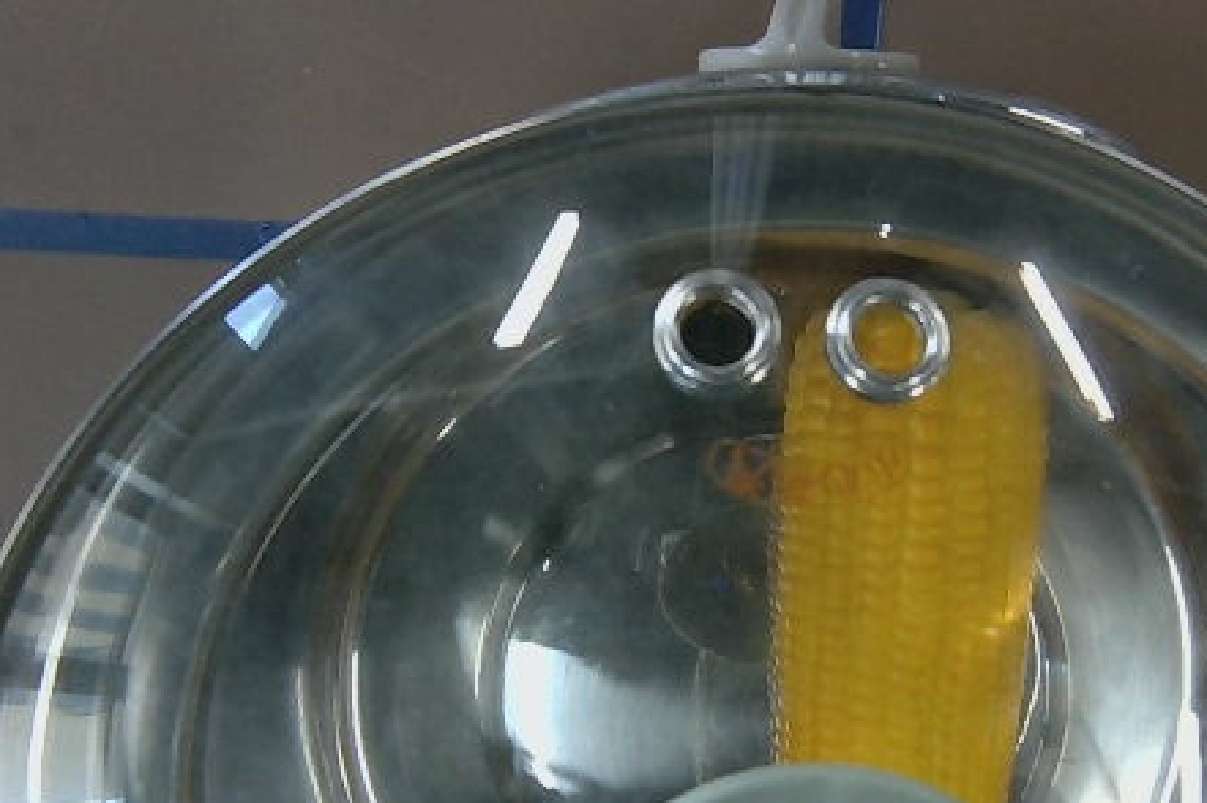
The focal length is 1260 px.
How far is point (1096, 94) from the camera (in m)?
0.30
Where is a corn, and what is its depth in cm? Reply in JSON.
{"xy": [910, 503], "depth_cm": 22.8}
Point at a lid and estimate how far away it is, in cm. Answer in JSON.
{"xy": [648, 411], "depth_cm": 25.6}
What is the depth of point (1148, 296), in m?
0.20
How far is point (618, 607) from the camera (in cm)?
29.1
